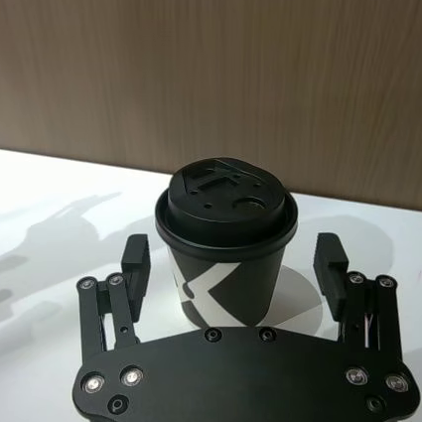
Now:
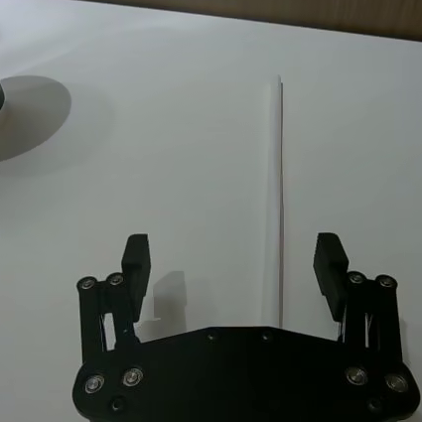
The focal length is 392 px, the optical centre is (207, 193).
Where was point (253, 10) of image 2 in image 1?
out of view
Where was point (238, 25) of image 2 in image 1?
[414, 216]
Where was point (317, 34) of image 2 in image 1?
out of view
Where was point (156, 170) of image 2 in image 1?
out of view
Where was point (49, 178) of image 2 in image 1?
hidden
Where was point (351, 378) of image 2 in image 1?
on the gripper
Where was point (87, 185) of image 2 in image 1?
hidden
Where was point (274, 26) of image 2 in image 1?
out of view
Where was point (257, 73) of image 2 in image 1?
out of view
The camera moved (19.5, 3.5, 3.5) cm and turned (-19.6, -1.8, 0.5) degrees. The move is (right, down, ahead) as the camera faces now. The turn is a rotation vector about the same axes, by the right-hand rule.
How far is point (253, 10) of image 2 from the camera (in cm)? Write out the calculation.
Same point in image 1: out of view, so can't triangulate
Depth ≈ 33.3 cm
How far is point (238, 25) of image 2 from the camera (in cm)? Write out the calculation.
Same point in image 1: (414, 216)
Lens distortion: small
Without the rotation = (414, 216) rotated by (19.6, 1.8, -0.5) degrees = (439, 76)
Shift in x = 439 − 238 = 201 px
Pixels from centre = 439 − 207 = 232 px
Depth = (focal length × move right − pixels from centre × move ahead) ÷ shift = (392 × 19.5 − 232 × 3.5) ÷ 201 = (7644 − 812) ÷ 201 = 6832 ÷ 201 = 34.0 cm
